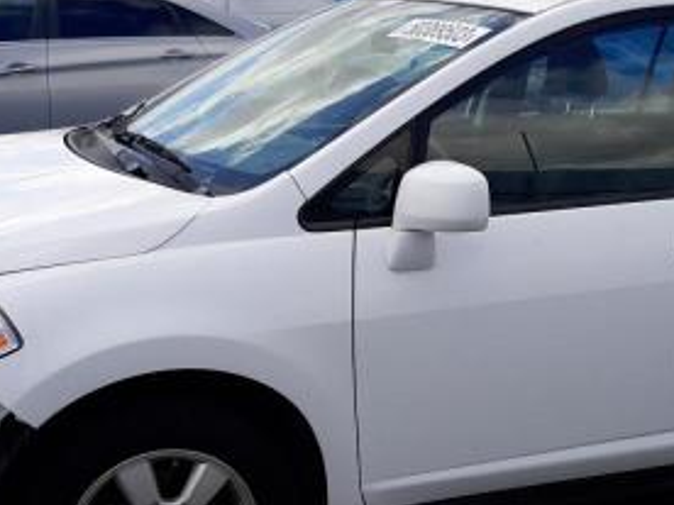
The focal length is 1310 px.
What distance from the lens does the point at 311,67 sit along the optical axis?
384 centimetres

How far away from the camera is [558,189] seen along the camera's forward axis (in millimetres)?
3438

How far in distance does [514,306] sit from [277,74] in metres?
1.11

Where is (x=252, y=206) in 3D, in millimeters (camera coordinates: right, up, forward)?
(-200, 110, 3157)

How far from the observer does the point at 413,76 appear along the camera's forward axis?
340 cm

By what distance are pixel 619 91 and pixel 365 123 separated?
764mm

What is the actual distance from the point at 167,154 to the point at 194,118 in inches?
10.5

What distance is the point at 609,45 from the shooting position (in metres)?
3.56

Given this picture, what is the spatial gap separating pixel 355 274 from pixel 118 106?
5.56 meters

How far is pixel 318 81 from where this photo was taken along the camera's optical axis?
12.1 ft

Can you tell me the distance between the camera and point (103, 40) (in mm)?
8567

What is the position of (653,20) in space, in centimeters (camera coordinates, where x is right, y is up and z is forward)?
(88, 64, 362)

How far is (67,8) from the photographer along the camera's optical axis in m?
8.50

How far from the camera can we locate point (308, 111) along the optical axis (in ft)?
11.6

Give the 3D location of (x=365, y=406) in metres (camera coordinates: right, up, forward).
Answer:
(0.07, -0.38, 3.20)

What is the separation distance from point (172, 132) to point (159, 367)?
1.09 meters

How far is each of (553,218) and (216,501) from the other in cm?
112

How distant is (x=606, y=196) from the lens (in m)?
3.48
